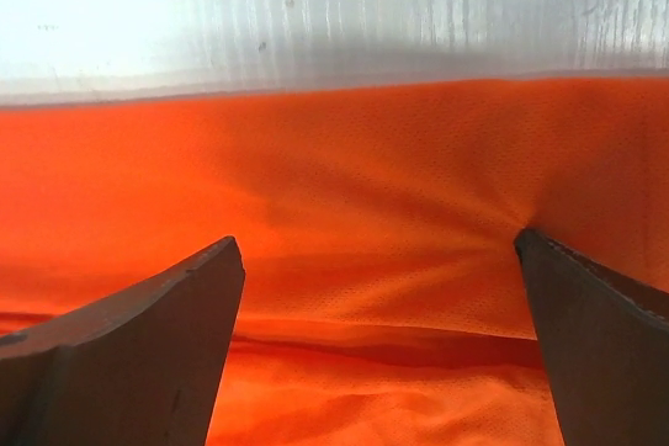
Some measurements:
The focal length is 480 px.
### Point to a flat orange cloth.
<360, 155>

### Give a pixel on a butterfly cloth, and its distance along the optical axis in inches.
I don't see any butterfly cloth in this image.

